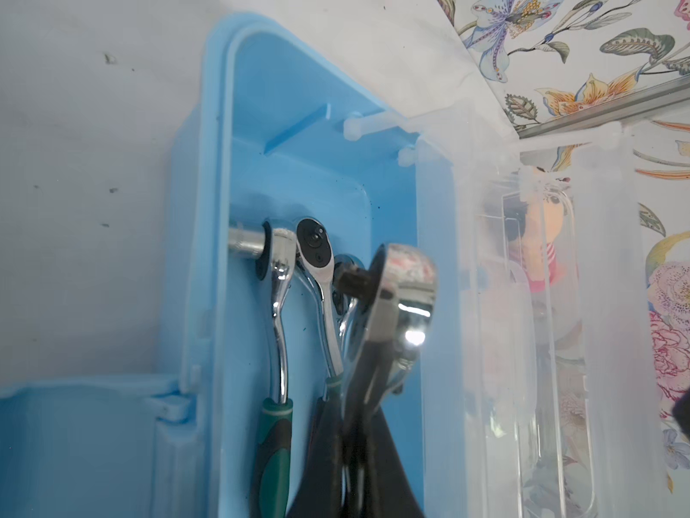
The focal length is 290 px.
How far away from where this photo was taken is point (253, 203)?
0.17 meters

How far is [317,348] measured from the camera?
0.624ft

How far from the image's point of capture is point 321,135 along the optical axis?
156mm

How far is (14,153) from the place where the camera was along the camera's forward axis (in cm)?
10.3

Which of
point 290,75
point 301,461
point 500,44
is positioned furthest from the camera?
point 500,44

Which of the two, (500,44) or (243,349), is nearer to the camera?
(243,349)

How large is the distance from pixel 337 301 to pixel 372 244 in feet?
0.21

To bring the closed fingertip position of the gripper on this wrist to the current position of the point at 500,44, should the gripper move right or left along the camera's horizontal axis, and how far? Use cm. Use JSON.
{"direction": "right", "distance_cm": 24.6}

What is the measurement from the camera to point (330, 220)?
0.20m

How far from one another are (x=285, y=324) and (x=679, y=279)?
638 millimetres

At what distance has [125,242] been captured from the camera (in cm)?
12.4

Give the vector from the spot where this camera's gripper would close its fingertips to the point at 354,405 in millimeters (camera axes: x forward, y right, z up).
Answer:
(-16, 0, 12)

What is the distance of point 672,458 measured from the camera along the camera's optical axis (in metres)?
0.43

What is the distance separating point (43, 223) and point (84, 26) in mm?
76

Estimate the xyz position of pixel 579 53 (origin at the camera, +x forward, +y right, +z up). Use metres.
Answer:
(0.444, 0.377, 0.307)

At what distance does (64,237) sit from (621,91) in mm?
774

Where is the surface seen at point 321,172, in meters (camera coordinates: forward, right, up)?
(0.197, -0.016, 0.056)

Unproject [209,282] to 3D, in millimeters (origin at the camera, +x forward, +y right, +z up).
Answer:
(80, -37, -6)

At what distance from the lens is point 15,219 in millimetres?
103

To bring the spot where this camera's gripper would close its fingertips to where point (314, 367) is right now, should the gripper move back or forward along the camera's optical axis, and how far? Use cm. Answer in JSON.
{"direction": "forward", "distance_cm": 9.3}

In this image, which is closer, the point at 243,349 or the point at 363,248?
the point at 243,349

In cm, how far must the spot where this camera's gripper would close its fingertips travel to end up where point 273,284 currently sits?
7.9

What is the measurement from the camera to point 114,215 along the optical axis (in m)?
0.12

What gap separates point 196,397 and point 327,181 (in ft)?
0.49

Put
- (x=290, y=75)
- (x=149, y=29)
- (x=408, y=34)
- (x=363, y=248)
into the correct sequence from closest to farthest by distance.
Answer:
(x=290, y=75) < (x=149, y=29) < (x=363, y=248) < (x=408, y=34)

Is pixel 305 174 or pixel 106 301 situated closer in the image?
pixel 106 301
